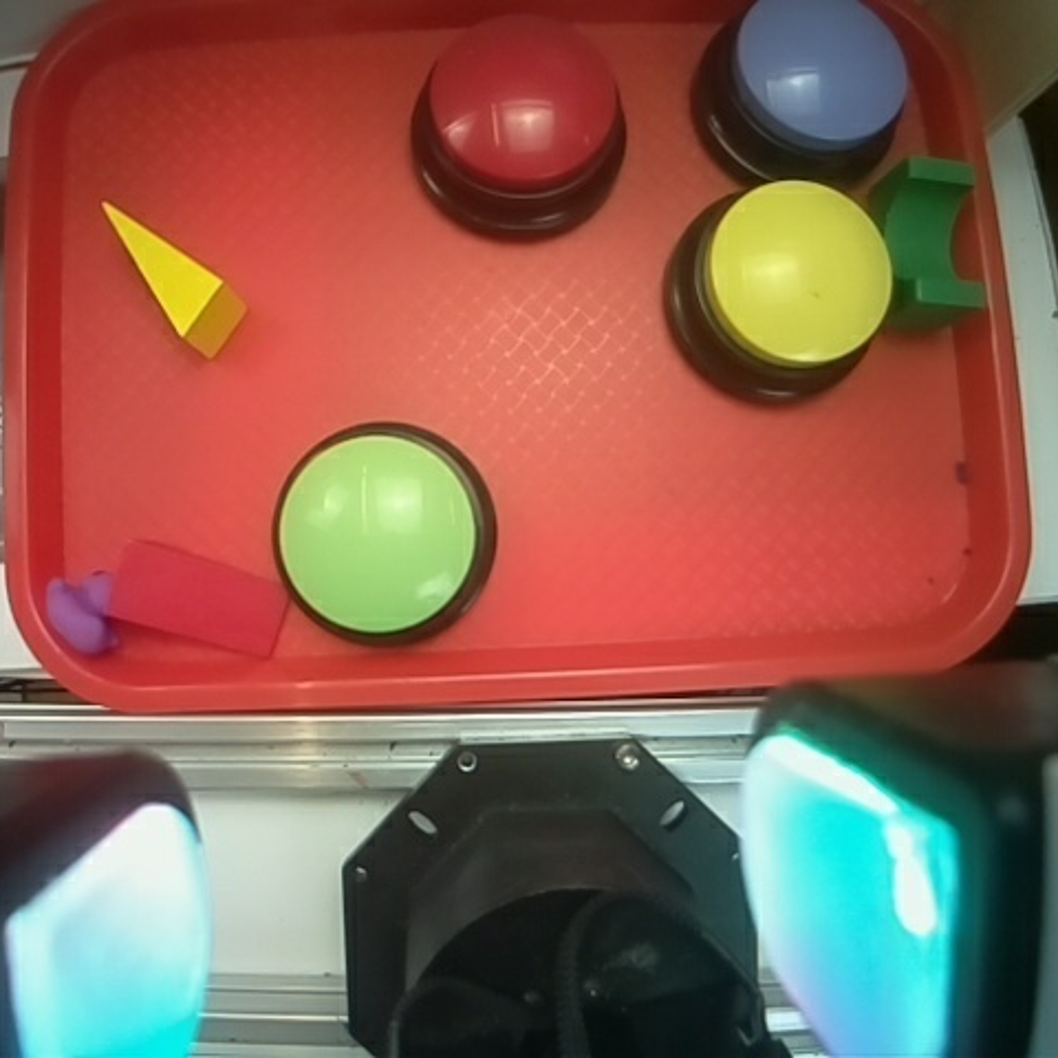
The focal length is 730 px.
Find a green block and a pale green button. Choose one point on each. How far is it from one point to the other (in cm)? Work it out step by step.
Green block: pixel (931, 239), depth ≈ 27.8 cm
Pale green button: pixel (382, 532), depth ≈ 25.7 cm
Difference across the image ≈ 24.5 cm
Depth difference = 27.8 − 25.7 = 2.1 cm
Total distance = √(difference across the image² + depth difference²) = √(24.5² + 2.1²) = 24.6 cm
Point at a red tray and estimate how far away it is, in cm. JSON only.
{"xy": [560, 616], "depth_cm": 28.8}
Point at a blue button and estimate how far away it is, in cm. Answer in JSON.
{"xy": [821, 69], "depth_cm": 26.5}
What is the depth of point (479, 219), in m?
0.28
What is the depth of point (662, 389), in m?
0.29
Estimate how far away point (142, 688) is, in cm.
27.7
